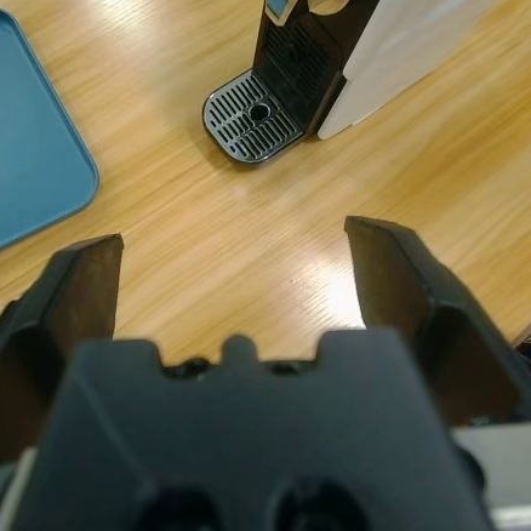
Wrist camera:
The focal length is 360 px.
Of the right or left border of the picture, which does the coffee machine located at 359,22 sit away from? Return JSON.
Answer:
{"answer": "left"}
Nudging the coffee machine located at 359,22 so it sits further from the image's vertical centre line means moving it which way, left or right? Return JSON.
Answer:
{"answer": "right"}
